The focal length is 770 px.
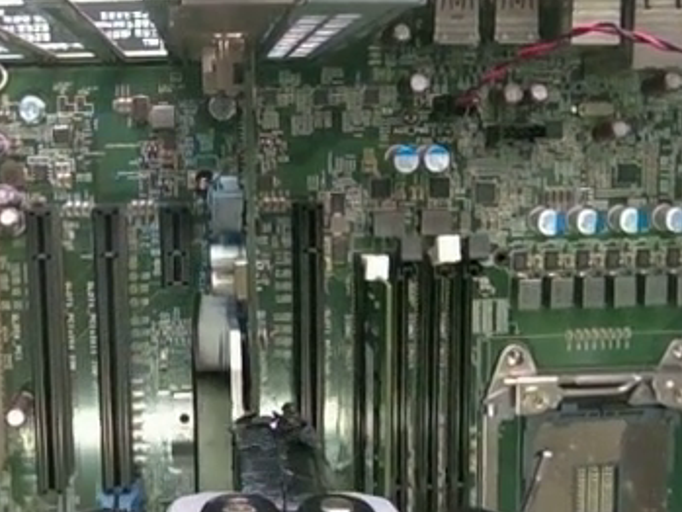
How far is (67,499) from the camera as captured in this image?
24.3 centimetres

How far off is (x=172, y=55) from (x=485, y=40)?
0.306 feet

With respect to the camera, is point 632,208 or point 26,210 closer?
point 26,210

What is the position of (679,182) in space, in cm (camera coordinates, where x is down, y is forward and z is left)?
(-2.4, 26.3, -10.8)

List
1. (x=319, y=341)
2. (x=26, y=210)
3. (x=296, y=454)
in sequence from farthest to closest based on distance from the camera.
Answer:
1. (x=319, y=341)
2. (x=26, y=210)
3. (x=296, y=454)

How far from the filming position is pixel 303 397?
25.0 centimetres

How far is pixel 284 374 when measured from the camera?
0.817 feet

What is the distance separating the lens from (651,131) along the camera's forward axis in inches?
10.18

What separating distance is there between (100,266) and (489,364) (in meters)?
0.13

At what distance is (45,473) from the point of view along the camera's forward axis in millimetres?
238

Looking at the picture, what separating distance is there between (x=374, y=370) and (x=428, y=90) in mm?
90

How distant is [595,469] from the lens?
27.1 cm

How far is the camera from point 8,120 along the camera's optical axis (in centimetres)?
22.3

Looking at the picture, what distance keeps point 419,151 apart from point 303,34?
8.1cm

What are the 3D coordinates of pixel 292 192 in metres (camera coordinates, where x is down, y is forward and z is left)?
(-0.020, 0.242, 0.016)

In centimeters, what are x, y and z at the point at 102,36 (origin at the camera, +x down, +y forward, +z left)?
(-5.2, 17.4, 5.6)

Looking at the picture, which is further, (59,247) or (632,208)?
(632,208)

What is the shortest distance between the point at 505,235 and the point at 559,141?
1.35 inches

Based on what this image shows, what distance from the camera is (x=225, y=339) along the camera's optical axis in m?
0.18

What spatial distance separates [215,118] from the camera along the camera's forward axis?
23.4 centimetres

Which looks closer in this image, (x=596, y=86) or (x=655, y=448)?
(x=596, y=86)

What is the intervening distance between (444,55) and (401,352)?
3.72 inches

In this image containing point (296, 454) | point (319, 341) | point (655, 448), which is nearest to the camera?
point (296, 454)
